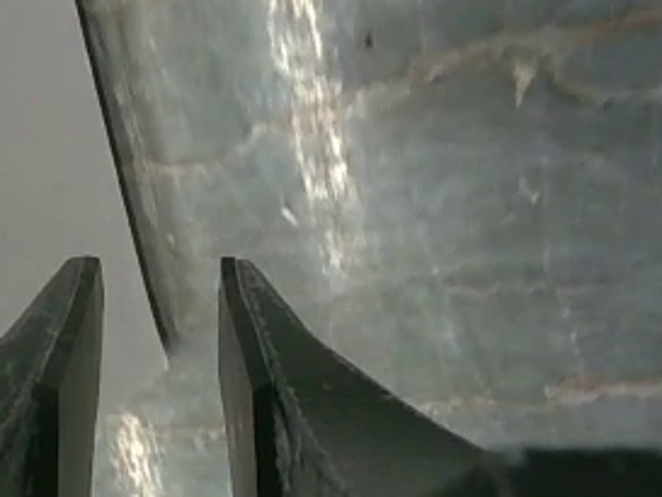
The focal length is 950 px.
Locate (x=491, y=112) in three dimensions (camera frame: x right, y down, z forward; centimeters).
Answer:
(2.9, -2.5, 18.0)

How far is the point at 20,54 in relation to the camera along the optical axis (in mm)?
188

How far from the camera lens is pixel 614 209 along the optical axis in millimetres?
182

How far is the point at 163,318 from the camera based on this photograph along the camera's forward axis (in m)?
0.23

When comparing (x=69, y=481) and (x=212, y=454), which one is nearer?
(x=69, y=481)

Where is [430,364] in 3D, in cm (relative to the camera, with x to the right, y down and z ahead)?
(2.0, 2.4, 21.0)

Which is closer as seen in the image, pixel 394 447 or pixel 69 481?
pixel 394 447

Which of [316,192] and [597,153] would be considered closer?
[597,153]

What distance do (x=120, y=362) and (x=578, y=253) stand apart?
0.341 ft

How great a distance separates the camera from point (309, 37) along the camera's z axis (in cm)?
18.4

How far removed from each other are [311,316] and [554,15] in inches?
3.28

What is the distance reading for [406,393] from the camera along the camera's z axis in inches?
8.50

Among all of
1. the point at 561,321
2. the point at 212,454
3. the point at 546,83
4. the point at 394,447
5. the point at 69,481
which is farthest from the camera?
the point at 212,454

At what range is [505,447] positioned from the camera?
0.702 feet

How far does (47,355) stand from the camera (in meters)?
0.10

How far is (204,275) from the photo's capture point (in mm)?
218

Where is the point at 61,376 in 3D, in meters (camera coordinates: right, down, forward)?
(-0.028, 0.014, 0.099)

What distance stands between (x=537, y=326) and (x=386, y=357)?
0.109ft

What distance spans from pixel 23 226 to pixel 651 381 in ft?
0.42

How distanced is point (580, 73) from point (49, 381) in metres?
0.12

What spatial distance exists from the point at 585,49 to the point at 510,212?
3.4 cm

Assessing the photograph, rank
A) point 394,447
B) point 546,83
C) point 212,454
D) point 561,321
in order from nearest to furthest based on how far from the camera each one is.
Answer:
point 394,447 → point 546,83 → point 561,321 → point 212,454

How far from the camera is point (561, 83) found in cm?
17.4
